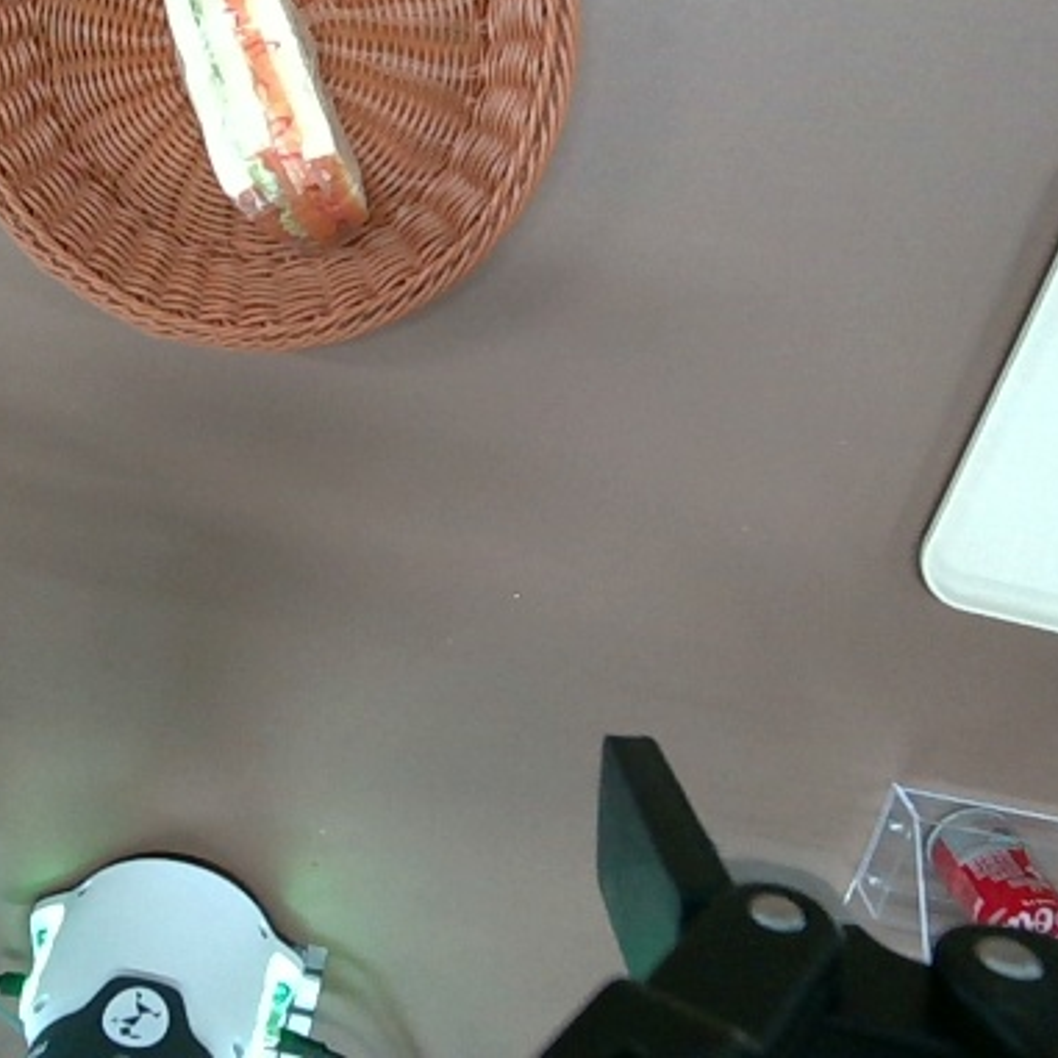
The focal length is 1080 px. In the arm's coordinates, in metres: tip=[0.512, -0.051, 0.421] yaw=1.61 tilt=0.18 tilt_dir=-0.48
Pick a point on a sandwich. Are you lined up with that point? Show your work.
Sandwich: pixel (273, 140)
Going straight down, the gripper lands at: (412, 264)
Gap right in the picture ~ -0.050 m
Gap up in the picture ~ 0.067 m
Picture right, in the arm's axes = (cos(yaw), sin(yaw)) = (cos(1.61), sin(1.61)) = (-0.039, 0.999)
Picture up, in the arm's axes = (-sin(yaw), cos(yaw)) = (-0.999, -0.039)
Move = gap right * picture right + gap up * picture up = -0.050 * (-0.039, 0.999) + 0.067 * (-0.999, -0.039) = (-0.065, -0.053) m
Goal = tip + move = (0.512, -0.051) + (-0.065, -0.053) = (0.447, -0.104) m
Distance to move = sqrt((-0.065)**2 + (-0.053)**2) = 0.084 m
Lined up (within 0.02 m)? 0.084 >= 0.02, so no
